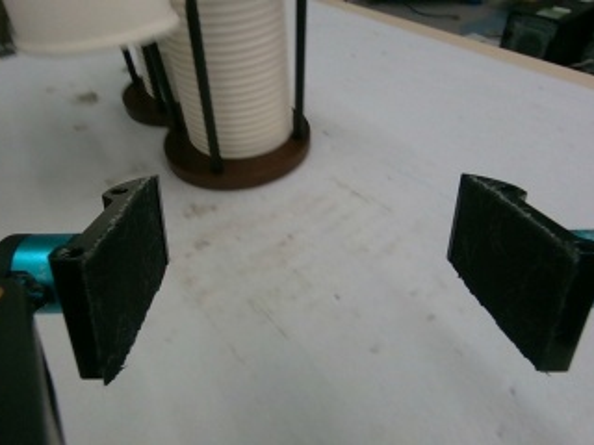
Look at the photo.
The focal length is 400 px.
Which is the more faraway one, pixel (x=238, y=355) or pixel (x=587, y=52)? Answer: It would be pixel (x=587, y=52).
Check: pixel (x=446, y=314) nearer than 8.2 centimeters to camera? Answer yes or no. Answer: no
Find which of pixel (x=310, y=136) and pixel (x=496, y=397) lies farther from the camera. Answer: Pixel (x=310, y=136), it's more distant.
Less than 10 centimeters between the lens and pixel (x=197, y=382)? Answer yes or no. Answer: no
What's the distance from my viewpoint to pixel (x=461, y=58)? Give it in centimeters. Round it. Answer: I'd estimate 40 centimeters.
